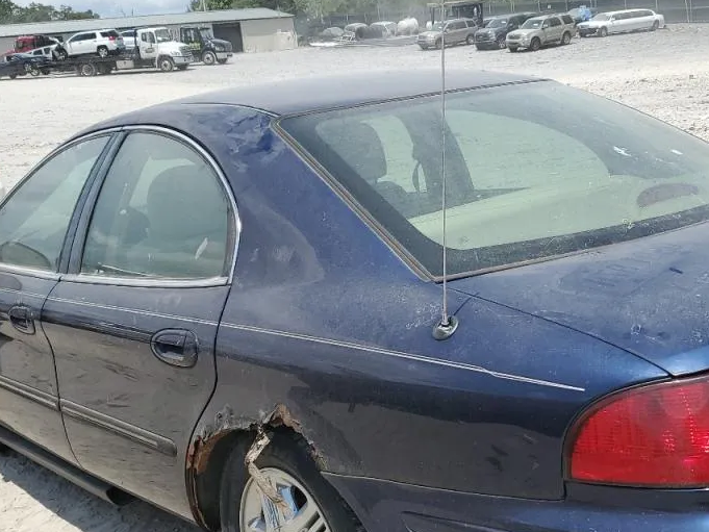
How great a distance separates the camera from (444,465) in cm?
251

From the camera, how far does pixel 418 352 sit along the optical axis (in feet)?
8.43

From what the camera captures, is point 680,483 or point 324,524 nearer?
point 680,483

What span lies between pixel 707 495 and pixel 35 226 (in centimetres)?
302

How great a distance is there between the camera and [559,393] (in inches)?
90.9

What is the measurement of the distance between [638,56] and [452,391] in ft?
116

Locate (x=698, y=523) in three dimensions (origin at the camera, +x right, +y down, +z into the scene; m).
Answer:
(0.70, 0.52, 2.18)

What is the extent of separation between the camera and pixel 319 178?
3115 mm

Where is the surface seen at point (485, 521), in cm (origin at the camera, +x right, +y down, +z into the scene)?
(30, 58, 244)

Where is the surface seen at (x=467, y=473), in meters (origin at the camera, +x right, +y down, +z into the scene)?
(0.26, 0.47, 2.47)

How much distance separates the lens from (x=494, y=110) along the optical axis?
3.65 m

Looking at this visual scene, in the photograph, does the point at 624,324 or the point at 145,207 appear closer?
the point at 624,324

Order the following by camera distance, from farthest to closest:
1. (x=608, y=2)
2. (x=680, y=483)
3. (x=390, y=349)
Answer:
(x=608, y=2)
(x=390, y=349)
(x=680, y=483)

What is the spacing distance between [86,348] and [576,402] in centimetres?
197

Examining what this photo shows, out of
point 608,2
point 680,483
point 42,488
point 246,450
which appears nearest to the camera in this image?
point 680,483

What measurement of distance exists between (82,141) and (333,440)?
6.54ft

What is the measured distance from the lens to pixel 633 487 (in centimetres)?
225

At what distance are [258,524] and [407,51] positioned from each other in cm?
5403

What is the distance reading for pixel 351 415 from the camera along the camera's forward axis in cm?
270

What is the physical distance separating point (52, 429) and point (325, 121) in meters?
1.66

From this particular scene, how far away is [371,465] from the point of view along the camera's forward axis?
267 cm

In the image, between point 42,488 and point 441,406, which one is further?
point 42,488

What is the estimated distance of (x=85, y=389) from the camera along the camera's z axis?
150 inches
